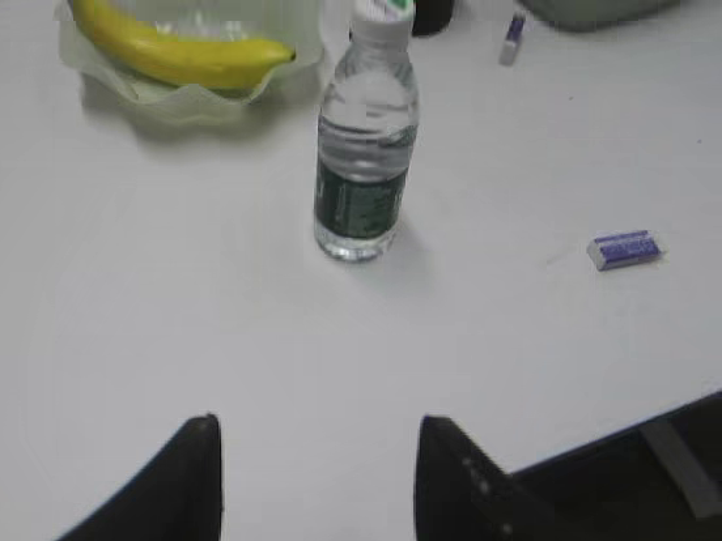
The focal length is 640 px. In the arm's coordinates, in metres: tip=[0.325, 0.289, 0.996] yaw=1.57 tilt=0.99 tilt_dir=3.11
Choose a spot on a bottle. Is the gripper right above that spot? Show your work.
Bottle: pixel (366, 145)
Where the gripper would land: below the image
Error right in the image ≈ 0.038 m
Error up in the image ≈ 0.235 m
Image right, in the arm's axes = (cos(yaw), sin(yaw)) = (cos(1.57), sin(1.57)) = (0.001, 1.000)
Image up, in the arm's axes = (-sin(yaw), cos(yaw)) = (-1.000, 0.001)
Move = error right × image right + error up × image up = 0.038 × (0.001, 1.000) + 0.235 × (-1.000, 0.001) = (-0.235, 0.038) m
Target = tip + move = (0.325, 0.289) + (-0.235, 0.038) = (0.090, 0.327) m
Length of the move = √((-0.235)² + 0.038²) = 0.238 m
Lined up (within 0.02 m)? 0.238 ≥ 0.02, so no
